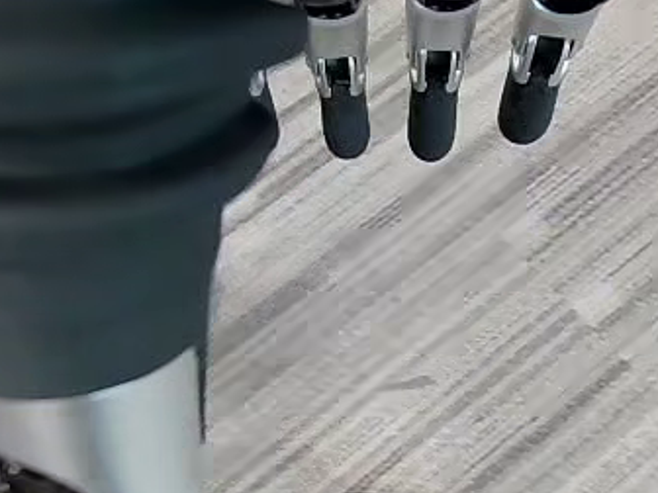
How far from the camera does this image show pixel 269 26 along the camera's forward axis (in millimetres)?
63

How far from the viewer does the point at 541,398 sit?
56.9cm

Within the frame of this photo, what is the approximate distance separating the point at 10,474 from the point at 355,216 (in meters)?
0.56

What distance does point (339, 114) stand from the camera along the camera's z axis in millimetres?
185

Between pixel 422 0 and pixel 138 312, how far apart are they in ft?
0.33

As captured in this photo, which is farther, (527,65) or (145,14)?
(527,65)

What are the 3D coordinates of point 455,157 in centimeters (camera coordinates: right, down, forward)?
(13.9, -9.7, 67.5)

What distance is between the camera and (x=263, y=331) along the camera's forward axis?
0.65m

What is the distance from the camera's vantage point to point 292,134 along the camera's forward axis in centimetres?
73.1

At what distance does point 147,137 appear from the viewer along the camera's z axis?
61 mm

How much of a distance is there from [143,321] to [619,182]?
0.63 m

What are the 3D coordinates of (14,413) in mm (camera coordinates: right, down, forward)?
(-56, 30, 113)

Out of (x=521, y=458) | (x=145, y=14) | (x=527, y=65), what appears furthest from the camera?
(x=521, y=458)

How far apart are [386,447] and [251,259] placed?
0.25 meters

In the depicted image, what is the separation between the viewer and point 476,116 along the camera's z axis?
0.69 meters

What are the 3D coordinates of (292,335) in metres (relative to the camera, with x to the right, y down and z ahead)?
(-0.037, 0.093, 0.638)

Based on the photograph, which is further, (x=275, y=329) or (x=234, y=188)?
(x=275, y=329)

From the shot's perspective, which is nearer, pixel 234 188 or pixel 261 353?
pixel 234 188

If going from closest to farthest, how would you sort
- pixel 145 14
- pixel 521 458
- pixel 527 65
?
pixel 145 14
pixel 527 65
pixel 521 458

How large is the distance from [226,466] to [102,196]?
59.0cm

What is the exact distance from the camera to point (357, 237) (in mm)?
664

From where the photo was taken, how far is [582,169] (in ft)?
2.10

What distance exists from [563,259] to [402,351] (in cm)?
18.8
